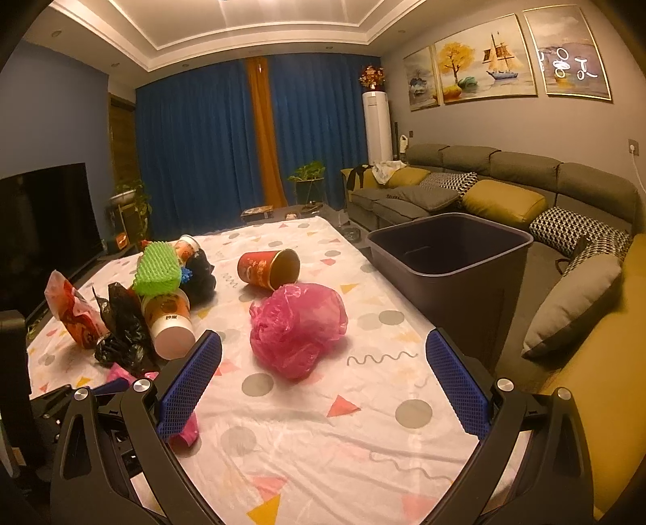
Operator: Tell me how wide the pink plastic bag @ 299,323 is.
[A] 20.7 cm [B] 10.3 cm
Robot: [B] 10.3 cm
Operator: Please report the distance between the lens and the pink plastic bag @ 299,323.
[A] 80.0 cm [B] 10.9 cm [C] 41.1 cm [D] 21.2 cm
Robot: [D] 21.2 cm
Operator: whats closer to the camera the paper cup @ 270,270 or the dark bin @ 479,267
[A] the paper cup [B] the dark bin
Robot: [B] the dark bin
